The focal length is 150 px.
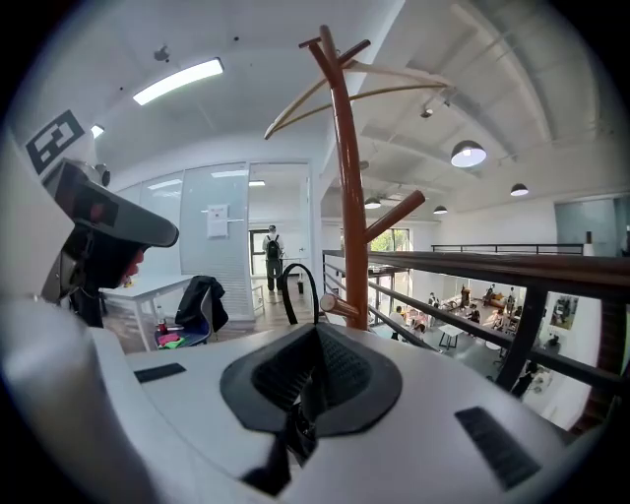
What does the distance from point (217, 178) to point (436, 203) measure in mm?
6751

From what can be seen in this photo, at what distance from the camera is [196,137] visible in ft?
5.867

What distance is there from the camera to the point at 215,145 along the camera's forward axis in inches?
72.98

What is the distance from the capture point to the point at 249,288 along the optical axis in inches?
80.49

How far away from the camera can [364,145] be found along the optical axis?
2868mm

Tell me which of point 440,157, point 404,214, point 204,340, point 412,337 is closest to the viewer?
point 404,214

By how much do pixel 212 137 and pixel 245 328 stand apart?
3079mm

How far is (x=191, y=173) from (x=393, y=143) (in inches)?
160.77

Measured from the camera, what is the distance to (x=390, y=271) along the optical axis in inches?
227.50

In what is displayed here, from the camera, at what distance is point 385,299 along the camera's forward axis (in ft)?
18.637

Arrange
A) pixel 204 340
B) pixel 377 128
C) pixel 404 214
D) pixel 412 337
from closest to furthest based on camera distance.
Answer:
pixel 404 214 < pixel 412 337 < pixel 204 340 < pixel 377 128

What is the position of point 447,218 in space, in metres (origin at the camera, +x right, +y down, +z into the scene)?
(5.017, -1.267, 4.571)

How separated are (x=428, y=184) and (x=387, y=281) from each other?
13.226 ft

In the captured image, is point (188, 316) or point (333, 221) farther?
point (333, 221)

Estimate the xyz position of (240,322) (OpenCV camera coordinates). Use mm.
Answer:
(-1127, 1061, 1950)

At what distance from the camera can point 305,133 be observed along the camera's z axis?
6.775 feet

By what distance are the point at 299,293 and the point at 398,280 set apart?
4.615 meters

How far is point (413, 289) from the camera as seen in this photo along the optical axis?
5.169 m

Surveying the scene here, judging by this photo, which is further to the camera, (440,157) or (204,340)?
(440,157)

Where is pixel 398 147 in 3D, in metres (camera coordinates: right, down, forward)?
(1.922, -2.453, 2.838)

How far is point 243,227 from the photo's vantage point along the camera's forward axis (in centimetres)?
202.0

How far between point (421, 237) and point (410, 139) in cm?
412.3

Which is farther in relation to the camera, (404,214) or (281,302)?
(281,302)
